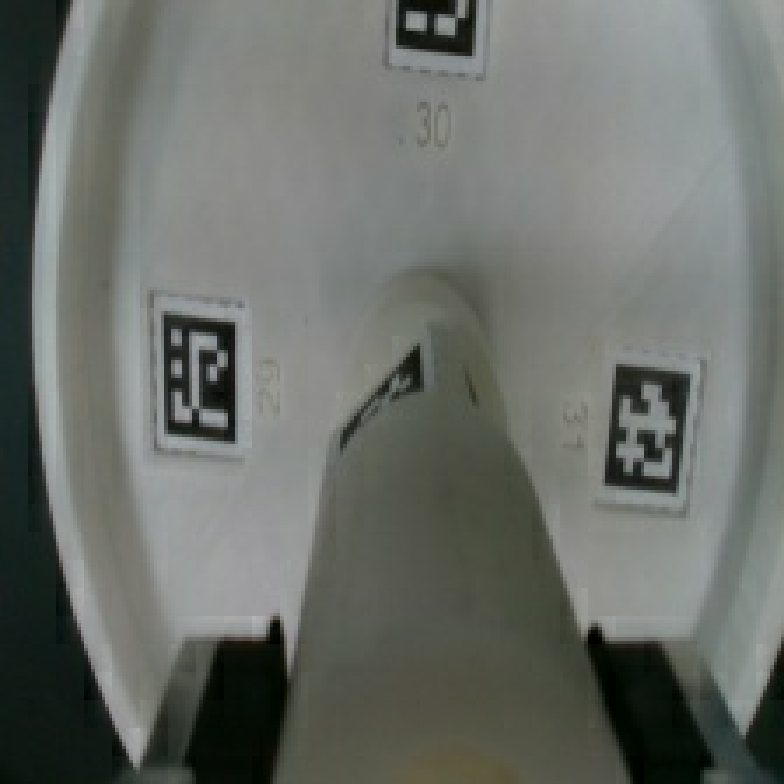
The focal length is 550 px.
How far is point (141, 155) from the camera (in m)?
0.150
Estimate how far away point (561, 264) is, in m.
0.150
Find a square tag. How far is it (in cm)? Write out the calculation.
Location: (201, 372)
Endpoints: (155, 376), (250, 376)
Size in pixels = 250 - 155 = 95 px
Physical size ≈ 2.7 cm
Depth = focal length · physical size / size in pixels = 550 · 2.7 / 95 = 15.6 cm
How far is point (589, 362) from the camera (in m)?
0.154
